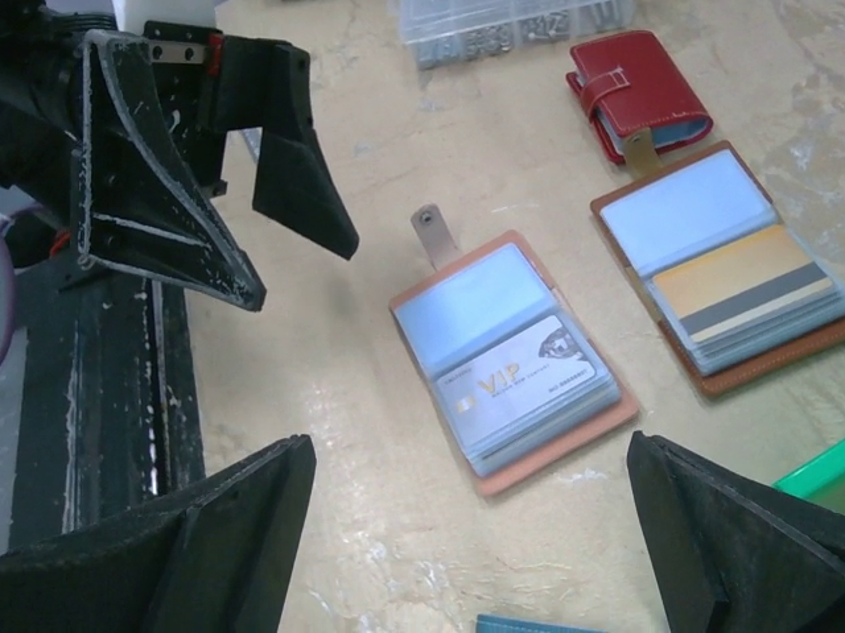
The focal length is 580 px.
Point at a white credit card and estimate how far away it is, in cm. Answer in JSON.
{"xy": [536, 365], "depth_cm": 34.3}
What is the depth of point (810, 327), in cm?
32.3
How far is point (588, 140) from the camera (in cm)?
44.0
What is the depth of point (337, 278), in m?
0.44
